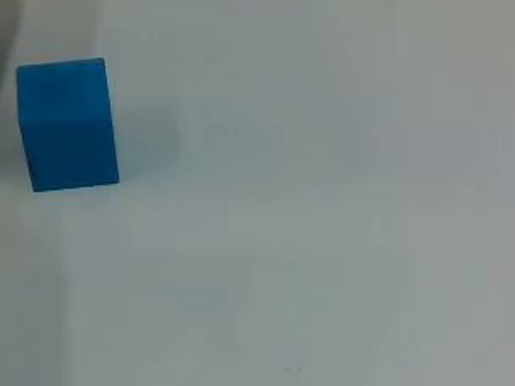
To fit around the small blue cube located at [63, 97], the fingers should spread 47 mm.
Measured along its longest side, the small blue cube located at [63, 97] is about 66 mm.
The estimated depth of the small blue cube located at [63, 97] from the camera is 547 mm.
